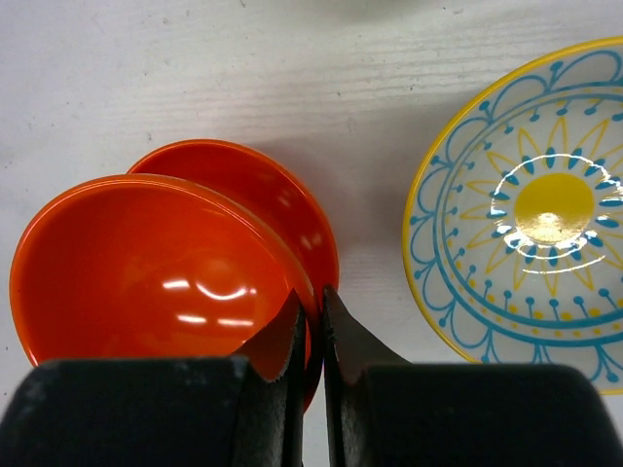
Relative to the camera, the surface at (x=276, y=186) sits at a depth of 16.1 cm.
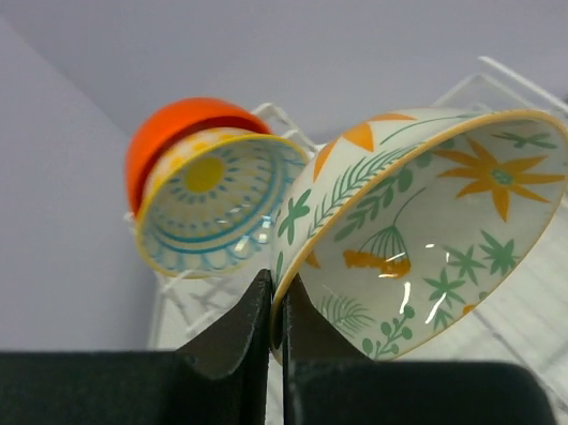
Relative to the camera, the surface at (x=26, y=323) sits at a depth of 44.9 cm.
